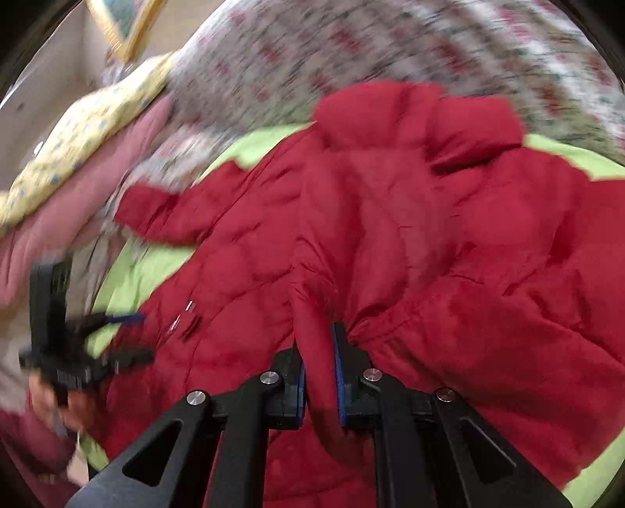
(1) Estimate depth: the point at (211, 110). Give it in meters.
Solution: 0.494 m
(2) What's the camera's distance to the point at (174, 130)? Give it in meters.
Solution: 0.542 m
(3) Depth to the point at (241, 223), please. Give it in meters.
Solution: 0.282 m
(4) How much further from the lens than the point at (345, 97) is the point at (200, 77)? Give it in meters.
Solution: 0.152 m
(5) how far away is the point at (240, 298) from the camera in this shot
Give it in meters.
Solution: 0.223 m
